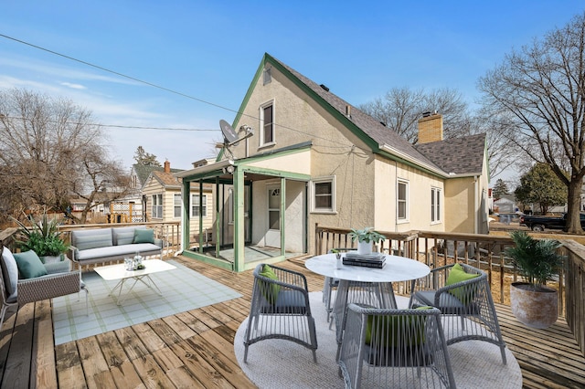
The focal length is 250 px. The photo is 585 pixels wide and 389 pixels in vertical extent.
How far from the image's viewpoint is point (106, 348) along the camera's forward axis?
2.85 meters

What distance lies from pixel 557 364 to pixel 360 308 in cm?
242

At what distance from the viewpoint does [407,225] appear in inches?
311

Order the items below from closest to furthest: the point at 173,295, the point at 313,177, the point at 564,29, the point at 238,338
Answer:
the point at 238,338
the point at 173,295
the point at 313,177
the point at 564,29

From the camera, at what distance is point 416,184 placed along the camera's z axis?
8.64 meters

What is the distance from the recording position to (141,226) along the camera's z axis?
7152mm

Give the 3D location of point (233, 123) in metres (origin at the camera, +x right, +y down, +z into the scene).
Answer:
(-2.52, -3.02, 10.77)

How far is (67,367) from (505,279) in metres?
10.5

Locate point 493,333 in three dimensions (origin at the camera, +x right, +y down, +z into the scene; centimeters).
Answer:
(218, 151, 274)

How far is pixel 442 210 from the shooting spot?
11211mm

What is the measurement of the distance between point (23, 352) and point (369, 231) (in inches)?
163

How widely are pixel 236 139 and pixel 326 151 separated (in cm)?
280

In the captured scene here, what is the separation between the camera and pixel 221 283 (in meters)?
5.18

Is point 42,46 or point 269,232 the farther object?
point 269,232

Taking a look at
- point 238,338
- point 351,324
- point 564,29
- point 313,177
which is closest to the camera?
point 351,324

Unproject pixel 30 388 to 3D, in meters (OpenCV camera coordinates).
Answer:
(-2.28, 1.69, 2.19)

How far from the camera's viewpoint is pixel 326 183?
7.38m

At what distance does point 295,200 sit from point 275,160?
167 centimetres

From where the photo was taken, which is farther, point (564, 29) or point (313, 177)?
point (564, 29)

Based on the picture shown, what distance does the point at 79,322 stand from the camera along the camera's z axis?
3486mm

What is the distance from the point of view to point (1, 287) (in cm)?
300

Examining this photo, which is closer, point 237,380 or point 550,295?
point 237,380

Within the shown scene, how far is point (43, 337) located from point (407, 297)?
5223mm
